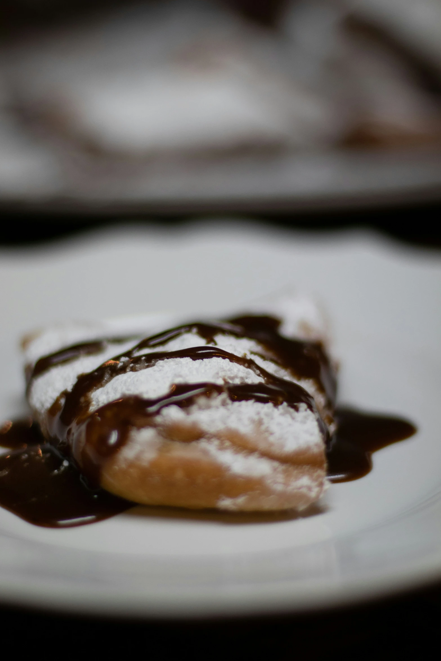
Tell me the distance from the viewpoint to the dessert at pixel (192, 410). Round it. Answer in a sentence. In this image, the depth of the dessert at pixel (192, 410) is roughly 24 centimetres.
